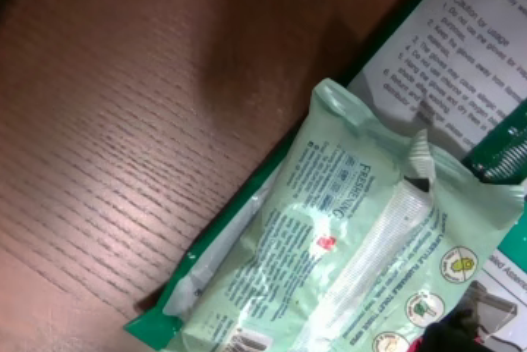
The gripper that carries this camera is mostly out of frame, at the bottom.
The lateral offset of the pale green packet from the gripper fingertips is 0.06 m right.
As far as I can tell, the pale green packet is 0.16 m from the camera.
